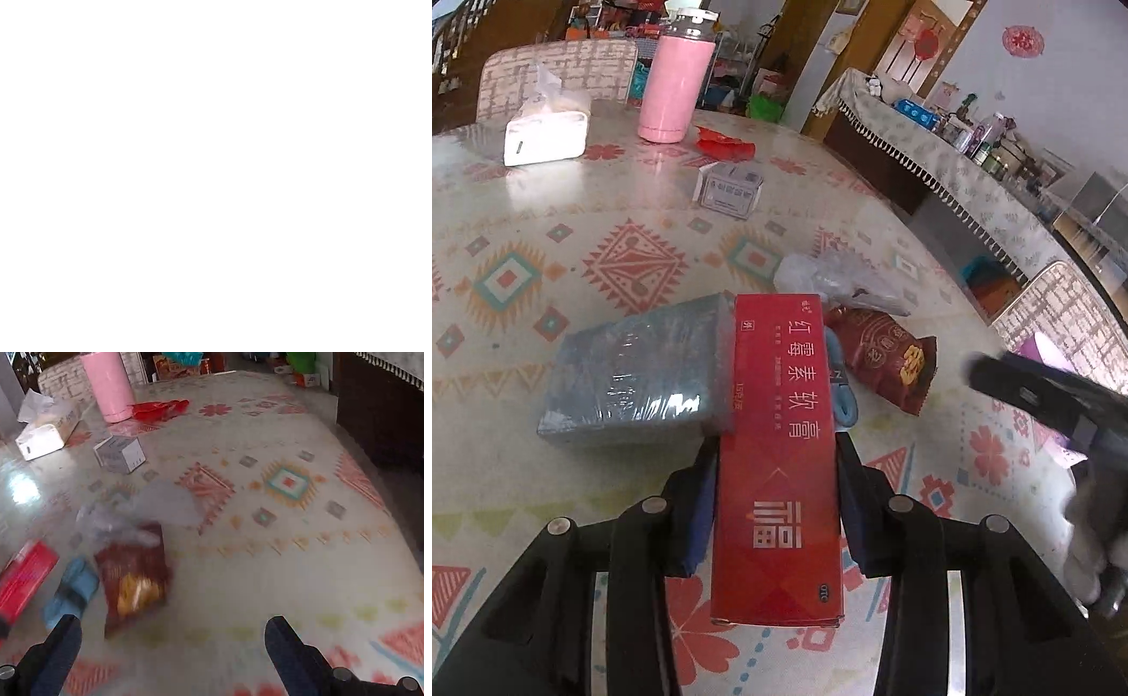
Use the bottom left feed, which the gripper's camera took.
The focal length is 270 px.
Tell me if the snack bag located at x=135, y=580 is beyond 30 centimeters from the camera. nope
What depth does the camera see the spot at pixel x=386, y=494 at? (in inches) 9.5 inches
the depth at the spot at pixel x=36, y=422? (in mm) 378 millimeters
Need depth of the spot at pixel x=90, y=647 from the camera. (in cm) 16.6 centimeters
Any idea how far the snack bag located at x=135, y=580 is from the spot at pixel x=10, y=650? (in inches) 5.7 inches
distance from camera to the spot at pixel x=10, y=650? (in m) 0.163 meters
